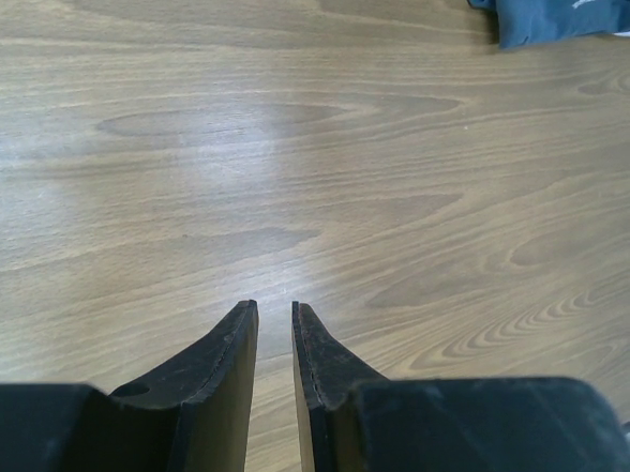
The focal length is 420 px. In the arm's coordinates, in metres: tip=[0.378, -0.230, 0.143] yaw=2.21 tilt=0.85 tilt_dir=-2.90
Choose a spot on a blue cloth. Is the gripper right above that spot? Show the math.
Blue cloth: at (528, 21)
Spot straight below the gripper: (198, 266)
Gap right in the image ≈ 0.246 m
Gap up in the image ≈ 0.175 m
Image right, in the arm's axes = (cos(yaw), sin(yaw)) = (cos(2.21), sin(2.21)) = (-0.597, 0.803)
Image up, in the arm's axes = (-sin(yaw), cos(yaw)) = (-0.803, -0.597)
Move = gap right × image right + gap up × image up = 0.246 × (-0.597, 0.803) + 0.175 × (-0.803, -0.597) = (-0.287, 0.093) m
New position = tip + move = (0.378, -0.230) + (-0.287, 0.093) = (0.091, -0.137) m
Length of the move = √((-0.287)² + 0.093²) = 0.302 m
Lined up (within 0.02 m)? 0.302 ≥ 0.02, so no
